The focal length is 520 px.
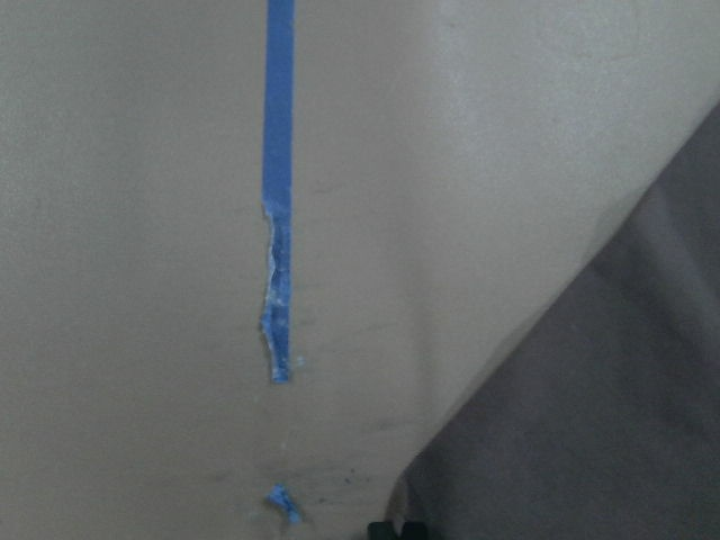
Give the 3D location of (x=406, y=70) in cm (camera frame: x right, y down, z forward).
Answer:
(1.7, -7.4, 19.0)

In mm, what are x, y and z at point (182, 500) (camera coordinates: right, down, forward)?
(-54, 69, 158)

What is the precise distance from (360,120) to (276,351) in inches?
3.36

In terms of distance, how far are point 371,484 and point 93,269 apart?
0.372 feet

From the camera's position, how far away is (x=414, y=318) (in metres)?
0.171

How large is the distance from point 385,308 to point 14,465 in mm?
124

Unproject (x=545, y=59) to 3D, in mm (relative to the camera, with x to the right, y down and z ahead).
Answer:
(68, -79, 192)

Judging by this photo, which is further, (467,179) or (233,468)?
(467,179)

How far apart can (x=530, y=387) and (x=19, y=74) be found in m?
0.208

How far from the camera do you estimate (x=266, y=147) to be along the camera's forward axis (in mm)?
183

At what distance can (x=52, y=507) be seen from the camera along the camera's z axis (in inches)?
6.18

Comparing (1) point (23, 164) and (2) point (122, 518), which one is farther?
(1) point (23, 164)

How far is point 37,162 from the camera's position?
0.591 feet

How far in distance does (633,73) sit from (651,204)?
5.0 centimetres

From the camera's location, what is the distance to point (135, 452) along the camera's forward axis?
0.161m

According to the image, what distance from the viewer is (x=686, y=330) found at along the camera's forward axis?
0.171 m

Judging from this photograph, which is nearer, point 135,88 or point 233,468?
point 233,468

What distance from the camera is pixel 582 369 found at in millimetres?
168

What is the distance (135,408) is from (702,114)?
219 millimetres

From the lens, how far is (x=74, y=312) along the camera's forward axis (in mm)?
170

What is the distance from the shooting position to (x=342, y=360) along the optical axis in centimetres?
16.8
